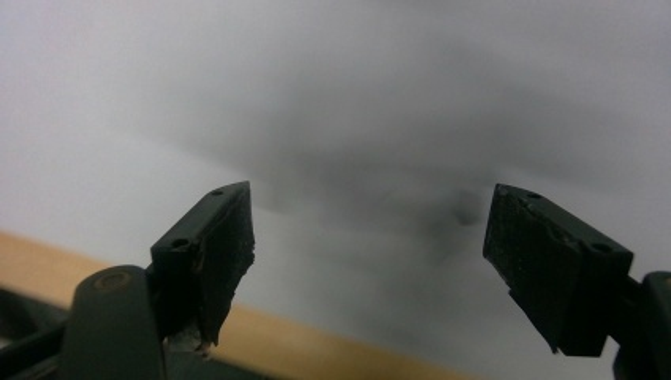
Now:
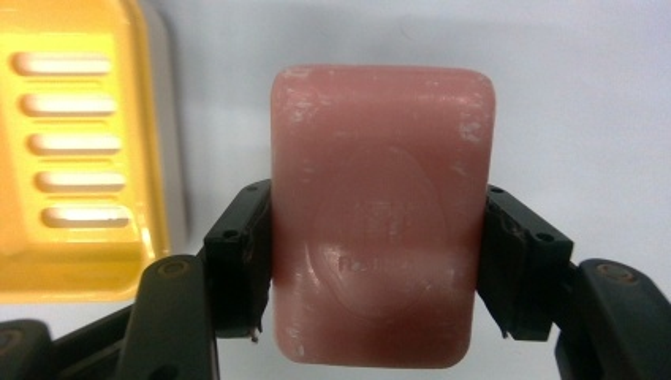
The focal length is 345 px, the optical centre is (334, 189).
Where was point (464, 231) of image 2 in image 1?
moved
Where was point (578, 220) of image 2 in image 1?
out of view
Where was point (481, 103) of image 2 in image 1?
moved
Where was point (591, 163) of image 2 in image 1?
out of view
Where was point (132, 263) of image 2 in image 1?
out of view
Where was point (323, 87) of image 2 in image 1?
moved
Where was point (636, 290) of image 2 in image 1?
on the gripper
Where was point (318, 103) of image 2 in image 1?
moved
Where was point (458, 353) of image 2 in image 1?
moved
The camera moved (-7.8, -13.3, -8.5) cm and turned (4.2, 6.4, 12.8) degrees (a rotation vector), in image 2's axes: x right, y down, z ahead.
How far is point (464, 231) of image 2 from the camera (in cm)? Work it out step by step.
Same point in image 1: it moved, so can't triangulate
Estimated depth ≈ 7.6 cm
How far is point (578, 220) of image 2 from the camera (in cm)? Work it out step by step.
Same point in image 1: out of view, so can't triangulate
Estimated depth ≈ 18.2 cm
